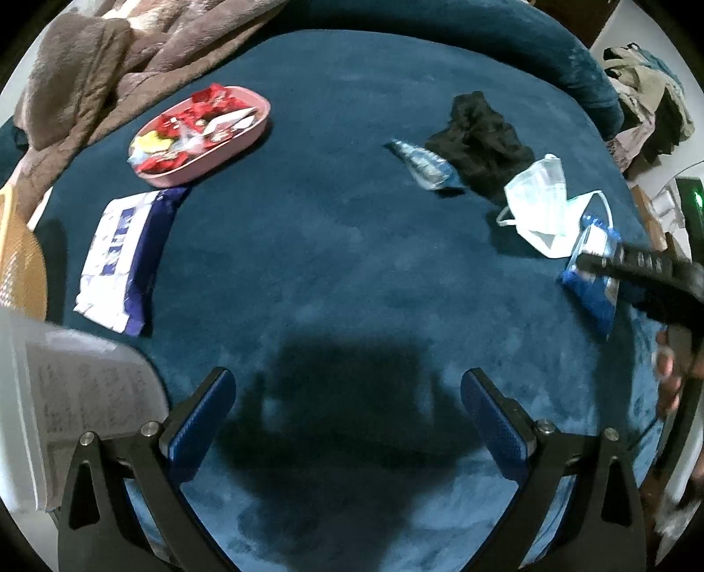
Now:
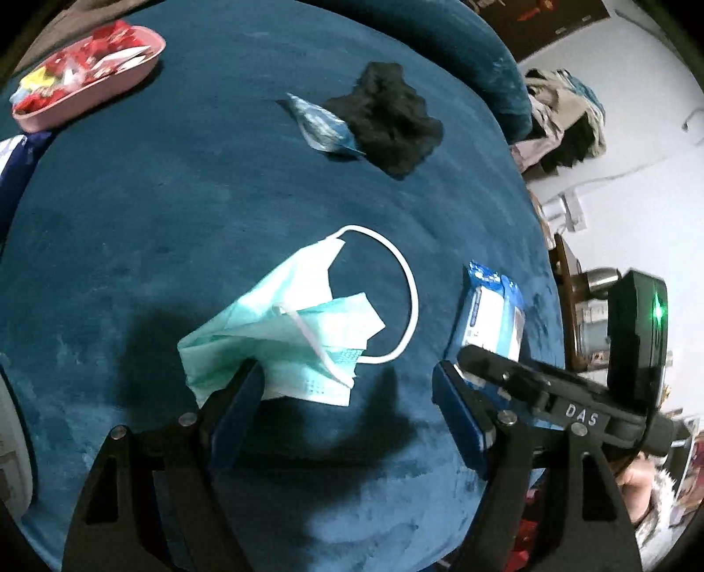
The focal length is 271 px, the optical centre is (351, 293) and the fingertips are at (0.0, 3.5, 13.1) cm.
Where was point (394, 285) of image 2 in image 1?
[505, 306]
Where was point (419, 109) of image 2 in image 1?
[509, 137]
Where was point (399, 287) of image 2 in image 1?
[509, 308]
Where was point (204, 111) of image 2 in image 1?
[325, 163]
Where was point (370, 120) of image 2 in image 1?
[468, 154]
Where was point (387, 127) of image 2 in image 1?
[484, 159]
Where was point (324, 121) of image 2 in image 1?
[429, 162]
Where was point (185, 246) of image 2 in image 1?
[331, 277]
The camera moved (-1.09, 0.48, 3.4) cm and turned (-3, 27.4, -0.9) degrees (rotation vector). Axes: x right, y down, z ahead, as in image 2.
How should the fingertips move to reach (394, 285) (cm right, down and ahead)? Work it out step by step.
Same point in image 1: (505, 306)
Lens distortion: too large to triangulate
Depth by eye ≈ 17.5 cm
Right of the camera = (x - centre x) × depth / focal length = (394 - 351) × 17.5 / 271 = 2.8 cm
Down from the camera = (y - centre y) × depth / focal length = (285 - 293) × 17.5 / 271 = -0.5 cm
Offset = (right, down, depth) - fingertips = (2.8, -0.5, 17.5) - (0.0, 3.5, 13.1) = (2.8, -4.0, 4.4) cm
Is that point where the fingertips would close? no
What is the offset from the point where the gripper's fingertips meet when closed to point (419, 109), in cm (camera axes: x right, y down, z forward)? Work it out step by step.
Same point in image 1: (509, 137)
Lens distortion: too large to triangulate
Depth by eye ≈ 18.3 cm
Right of the camera ≈ 5.7 cm
Down from the camera ≈ -15.3 cm
Offset = (right, down, depth) - fingertips = (5.7, -15.3, 18.3) - (0.0, 3.5, 13.1) = (5.7, -18.8, 5.2) cm
Is that point where the fingertips would close? no
